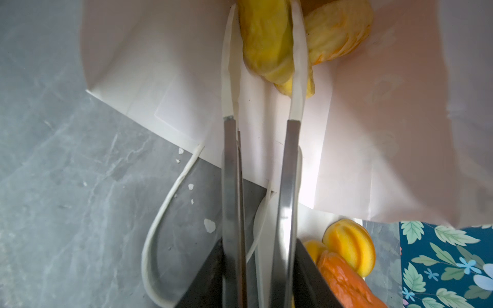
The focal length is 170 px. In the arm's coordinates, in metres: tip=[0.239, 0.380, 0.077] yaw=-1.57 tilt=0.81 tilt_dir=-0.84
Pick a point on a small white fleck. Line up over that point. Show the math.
Small white fleck: pixel (209, 223)
Going straight down, the gripper lands at: (256, 247)
Error right in the picture ≈ 0.001 m
Error up in the picture ≈ -0.006 m (measured parallel to the ground, though from here the point appears above the landing spot)
Picture right, in the arm's axes = (cos(yaw), sin(yaw)) = (cos(-1.57), sin(-1.57)) = (0.001, -1.000)
Picture up, in the arm's axes = (-sin(yaw), cos(yaw)) = (1.000, 0.001)
Move = error right · picture right + error up · picture up = 0.001 · (0.001, -1.000) + (-0.006) · (1.000, 0.001) = (-0.006, -0.001) m
Target = tip + move = (0.239, 0.380) + (-0.006, -0.001) = (0.233, 0.379) m
Distance to move = √((-0.006)² + (-0.001)²) = 0.006 m
Lined up before the move (within 0.02 m)? 0.006 < 0.02, so yes
